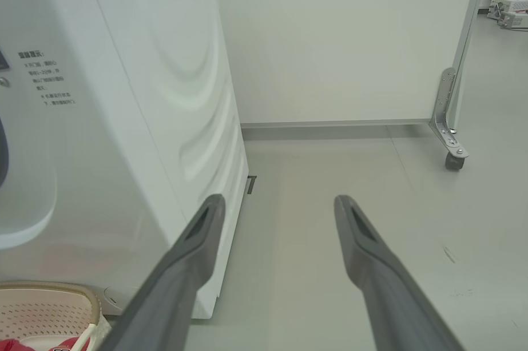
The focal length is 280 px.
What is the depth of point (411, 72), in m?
0.757
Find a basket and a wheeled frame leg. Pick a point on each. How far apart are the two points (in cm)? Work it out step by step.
Basket: pixel (33, 312), depth ≈ 45.4 cm
Wheeled frame leg: pixel (458, 153), depth ≈ 73.1 cm
Gap across the image ≈ 95.2 cm
Depth gap = 73.1 − 45.4 = 27.7 cm
Total distance = √(gap across the image² + depth gap²) = √(95.2² + 27.7²) = 99.1 cm
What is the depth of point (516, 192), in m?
0.667
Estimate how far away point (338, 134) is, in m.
0.986
